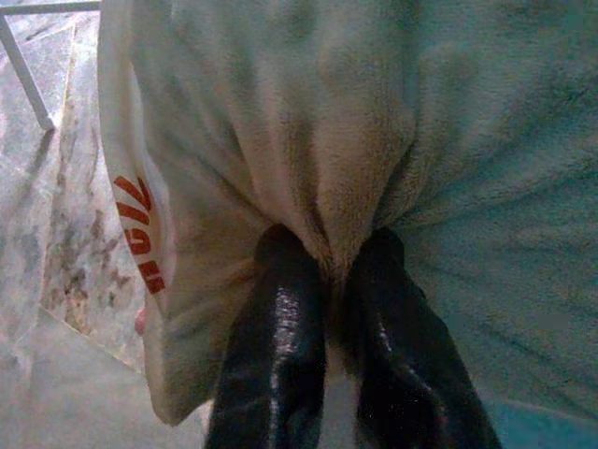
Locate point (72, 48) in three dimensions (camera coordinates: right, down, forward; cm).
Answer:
(-46.9, -36.0, 76.4)

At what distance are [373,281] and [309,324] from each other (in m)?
0.014

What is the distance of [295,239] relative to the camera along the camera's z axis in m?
0.082

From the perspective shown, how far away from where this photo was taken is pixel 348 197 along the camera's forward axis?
75 millimetres

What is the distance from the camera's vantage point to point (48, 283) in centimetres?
53.3

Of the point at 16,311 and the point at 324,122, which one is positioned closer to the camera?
the point at 324,122

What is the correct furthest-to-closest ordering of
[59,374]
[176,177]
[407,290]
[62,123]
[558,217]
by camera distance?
1. [62,123]
2. [59,374]
3. [176,177]
4. [558,217]
5. [407,290]

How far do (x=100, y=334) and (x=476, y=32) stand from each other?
0.533 meters

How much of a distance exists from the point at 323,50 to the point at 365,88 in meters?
0.011

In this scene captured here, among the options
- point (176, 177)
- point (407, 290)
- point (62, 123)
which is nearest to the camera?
point (407, 290)

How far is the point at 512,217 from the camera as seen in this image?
0.089 m

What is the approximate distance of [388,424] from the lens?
2.44 inches

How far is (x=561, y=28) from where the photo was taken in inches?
2.69

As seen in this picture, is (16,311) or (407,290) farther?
(16,311)

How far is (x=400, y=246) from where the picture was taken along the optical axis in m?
0.080

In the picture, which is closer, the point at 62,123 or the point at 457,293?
the point at 457,293

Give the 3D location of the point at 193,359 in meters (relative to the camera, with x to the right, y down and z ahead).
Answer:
(-0.029, 0.036, 0.101)

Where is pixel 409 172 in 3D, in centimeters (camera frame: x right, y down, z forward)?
(2.2, -1.1, 7.8)

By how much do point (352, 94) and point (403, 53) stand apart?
0.013m

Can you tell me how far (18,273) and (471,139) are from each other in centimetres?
66.0

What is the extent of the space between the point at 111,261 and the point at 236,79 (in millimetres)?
517

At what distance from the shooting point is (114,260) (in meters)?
0.526

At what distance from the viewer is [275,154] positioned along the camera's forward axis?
0.079 metres
